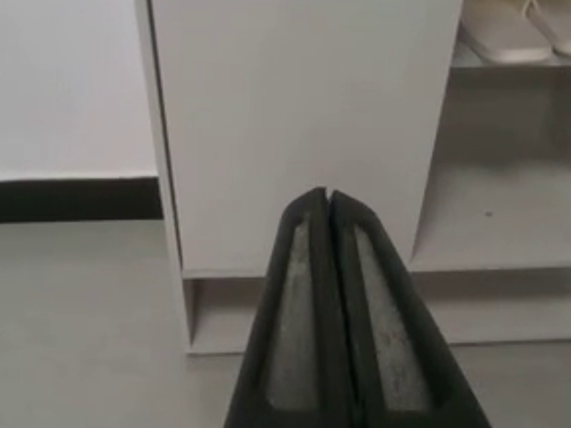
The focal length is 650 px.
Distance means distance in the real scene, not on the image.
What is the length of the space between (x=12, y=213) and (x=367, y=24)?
720mm

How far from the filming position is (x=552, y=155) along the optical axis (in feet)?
3.219

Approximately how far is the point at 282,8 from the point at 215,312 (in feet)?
1.547

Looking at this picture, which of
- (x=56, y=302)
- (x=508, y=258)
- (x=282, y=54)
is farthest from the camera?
(x=56, y=302)

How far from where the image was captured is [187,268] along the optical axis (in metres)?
0.765

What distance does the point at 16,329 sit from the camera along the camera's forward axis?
914mm

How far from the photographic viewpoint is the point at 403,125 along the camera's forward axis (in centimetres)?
67.1

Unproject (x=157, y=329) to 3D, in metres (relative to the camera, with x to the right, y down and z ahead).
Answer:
(-0.183, 0.166, 0.921)

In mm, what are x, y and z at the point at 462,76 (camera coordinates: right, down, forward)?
(267, -206, 990)

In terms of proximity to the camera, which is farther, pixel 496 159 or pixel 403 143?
pixel 496 159

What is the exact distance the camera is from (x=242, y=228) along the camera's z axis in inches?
29.06

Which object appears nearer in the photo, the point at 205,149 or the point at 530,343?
the point at 205,149

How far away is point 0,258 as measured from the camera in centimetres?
101.4

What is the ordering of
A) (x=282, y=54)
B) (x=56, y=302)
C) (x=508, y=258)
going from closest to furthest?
(x=282, y=54)
(x=508, y=258)
(x=56, y=302)

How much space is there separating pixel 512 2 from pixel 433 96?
0.705ft

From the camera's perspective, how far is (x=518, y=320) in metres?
0.922

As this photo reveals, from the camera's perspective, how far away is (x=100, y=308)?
94.6 cm

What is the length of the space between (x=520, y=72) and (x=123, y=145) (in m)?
0.611

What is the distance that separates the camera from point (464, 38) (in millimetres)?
731

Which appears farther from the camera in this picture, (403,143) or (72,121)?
(72,121)

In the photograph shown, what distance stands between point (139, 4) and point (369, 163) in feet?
0.932

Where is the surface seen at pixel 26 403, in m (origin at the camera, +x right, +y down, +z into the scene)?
(-0.336, 0.246, 0.828)

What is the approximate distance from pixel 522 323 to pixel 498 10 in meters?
0.430
